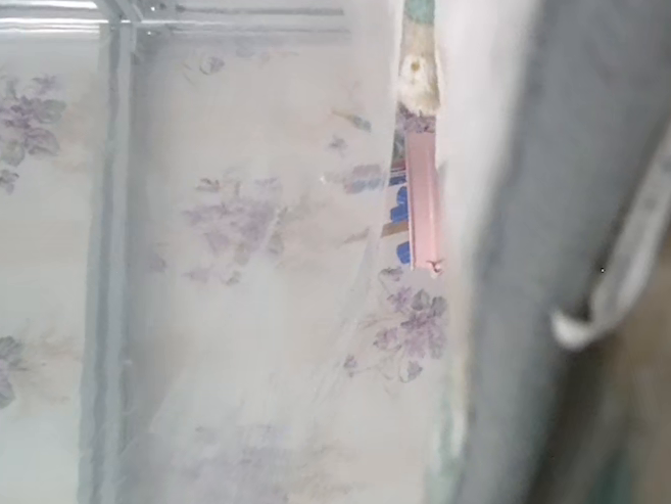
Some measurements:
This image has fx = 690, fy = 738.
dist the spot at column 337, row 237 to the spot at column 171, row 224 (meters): 0.157
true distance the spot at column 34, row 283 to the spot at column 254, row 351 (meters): 0.204
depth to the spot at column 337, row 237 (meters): 0.749
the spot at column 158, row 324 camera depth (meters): 0.748
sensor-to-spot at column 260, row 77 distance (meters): 0.788
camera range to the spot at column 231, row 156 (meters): 0.774
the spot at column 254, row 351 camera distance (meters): 0.735
